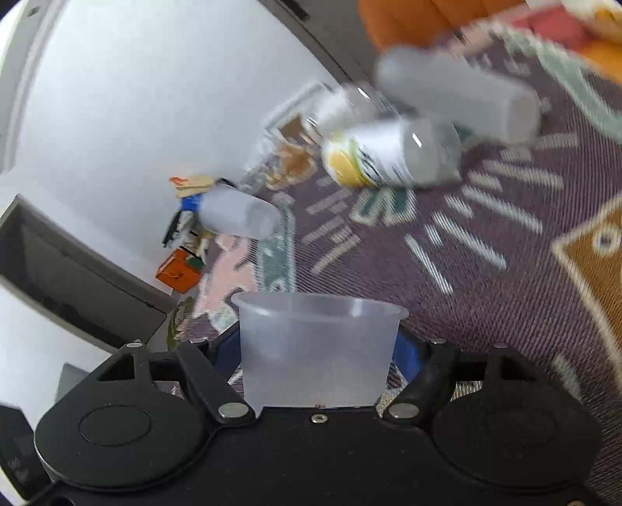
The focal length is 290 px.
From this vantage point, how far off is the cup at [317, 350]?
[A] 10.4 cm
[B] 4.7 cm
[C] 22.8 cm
A
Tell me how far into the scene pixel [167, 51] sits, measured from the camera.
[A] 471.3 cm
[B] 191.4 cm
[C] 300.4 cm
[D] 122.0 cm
D
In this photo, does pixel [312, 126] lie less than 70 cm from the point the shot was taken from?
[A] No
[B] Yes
B
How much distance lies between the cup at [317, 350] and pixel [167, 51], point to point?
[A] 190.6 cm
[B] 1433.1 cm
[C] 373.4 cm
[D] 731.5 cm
A
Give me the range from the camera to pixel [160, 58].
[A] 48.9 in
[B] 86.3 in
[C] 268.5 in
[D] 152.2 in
A
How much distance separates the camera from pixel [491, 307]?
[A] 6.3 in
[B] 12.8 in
A
